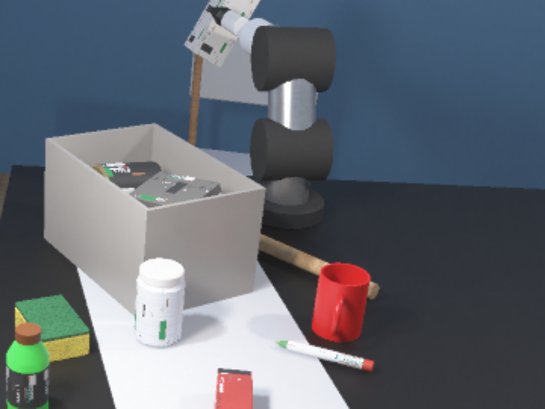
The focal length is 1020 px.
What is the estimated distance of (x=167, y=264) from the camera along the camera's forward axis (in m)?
1.35

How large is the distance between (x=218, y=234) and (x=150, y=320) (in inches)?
7.04

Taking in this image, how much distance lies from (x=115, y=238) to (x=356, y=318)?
1.172ft

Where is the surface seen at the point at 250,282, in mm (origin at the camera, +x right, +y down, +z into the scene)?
(-33, 117, 1521)

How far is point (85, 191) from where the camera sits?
58.24 inches

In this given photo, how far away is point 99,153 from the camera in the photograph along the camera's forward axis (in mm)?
1622

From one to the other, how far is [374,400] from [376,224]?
571 millimetres

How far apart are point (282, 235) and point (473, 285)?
32.6cm

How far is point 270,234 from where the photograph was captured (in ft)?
5.72

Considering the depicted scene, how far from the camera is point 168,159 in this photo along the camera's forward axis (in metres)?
1.65

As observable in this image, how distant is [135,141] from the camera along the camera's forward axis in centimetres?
165.8

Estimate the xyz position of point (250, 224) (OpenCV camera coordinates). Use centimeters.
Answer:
(-3.2, 3.0, 147.6)

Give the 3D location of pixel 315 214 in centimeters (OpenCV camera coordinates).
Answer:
(7.4, 1.7, 177.9)

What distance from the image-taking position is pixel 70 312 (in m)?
1.34

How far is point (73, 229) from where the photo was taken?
60.32 inches

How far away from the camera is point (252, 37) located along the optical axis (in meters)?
2.03
